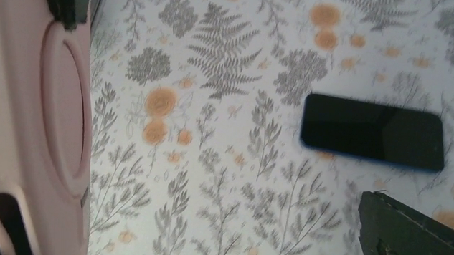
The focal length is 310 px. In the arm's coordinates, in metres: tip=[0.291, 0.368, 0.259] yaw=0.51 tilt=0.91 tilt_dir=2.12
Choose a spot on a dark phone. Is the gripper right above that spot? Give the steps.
Dark phone: at (371, 130)
Spot straight below the gripper: (231, 246)
Gap right in the picture ≈ 0.159 m
Gap up in the picture ≈ 0.118 m
Picture right, in the arm's axes = (cos(yaw), sin(yaw)) = (cos(0.51), sin(0.51)) = (0.873, 0.488)
Picture up, in the arm's axes = (-sin(yaw), cos(yaw)) = (-0.488, 0.873)
Move = gap right × picture right + gap up × picture up = 0.159 × (0.873, 0.488) + 0.118 × (-0.488, 0.873) = (0.081, 0.181) m
Target = tip + move = (0.291, 0.368) + (0.081, 0.181) = (0.372, 0.549) m
Length of the move = √(0.081² + 0.181²) = 0.198 m
Lined up (within 0.02 m)? 0.198 ≥ 0.02, so no
